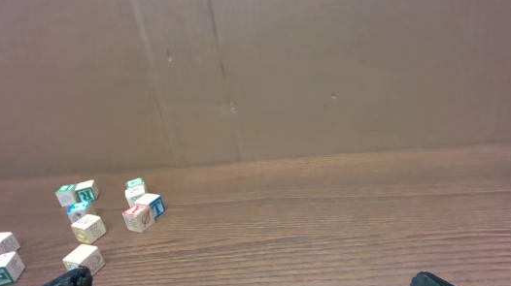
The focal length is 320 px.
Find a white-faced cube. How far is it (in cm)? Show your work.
Position in the image: (87, 227)
Opposite edges: (82, 218), (96, 239)
Span in pixels = sqrt((96 - 82)^2 + (239 - 218)^2) = 25 px
True span: about 3.7 cm
Distance from the camera = focal length * true span / span in pixels = 320 * 3.7 / 25 = 47.4 cm
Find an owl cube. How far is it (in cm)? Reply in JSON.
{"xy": [1, 243], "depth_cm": 44.9}
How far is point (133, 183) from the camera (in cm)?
55.9
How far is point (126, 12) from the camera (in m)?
0.563
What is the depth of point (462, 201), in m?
0.416
